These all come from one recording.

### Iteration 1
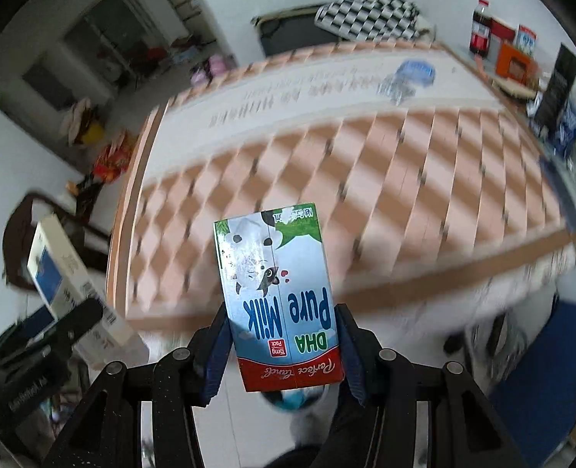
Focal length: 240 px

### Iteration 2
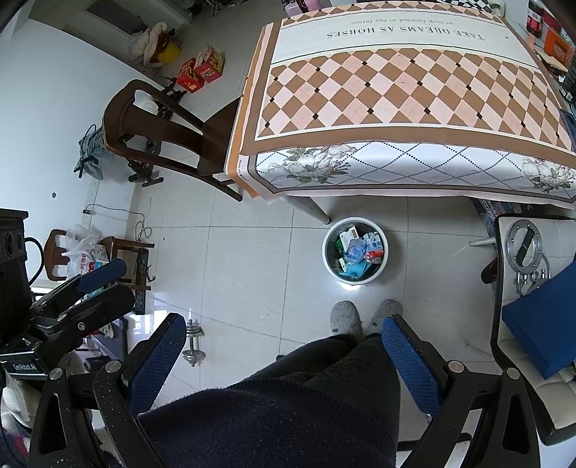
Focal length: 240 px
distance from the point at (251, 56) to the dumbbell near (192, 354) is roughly 254.1cm
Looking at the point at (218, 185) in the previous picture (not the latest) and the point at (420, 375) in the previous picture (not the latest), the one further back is the point at (218, 185) in the previous picture (not the latest).
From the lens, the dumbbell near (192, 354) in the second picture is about 134.8cm away.
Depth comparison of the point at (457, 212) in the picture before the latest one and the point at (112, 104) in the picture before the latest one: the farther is the point at (112, 104) in the picture before the latest one.
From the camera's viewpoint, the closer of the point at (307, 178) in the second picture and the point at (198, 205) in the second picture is the point at (307, 178) in the second picture.
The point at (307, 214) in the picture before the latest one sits 10.8cm from the camera.
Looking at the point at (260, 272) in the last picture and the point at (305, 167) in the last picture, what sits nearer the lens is the point at (305, 167) in the last picture.
